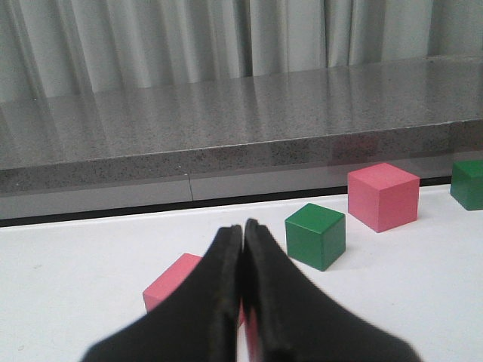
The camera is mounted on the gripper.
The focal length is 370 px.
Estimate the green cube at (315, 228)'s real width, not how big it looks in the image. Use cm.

7.2 centimeters

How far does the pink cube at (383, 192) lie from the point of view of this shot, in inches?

17.2 inches

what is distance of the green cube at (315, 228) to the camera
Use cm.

39.4 centimeters

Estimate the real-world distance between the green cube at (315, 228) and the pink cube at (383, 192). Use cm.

10.4 centimeters

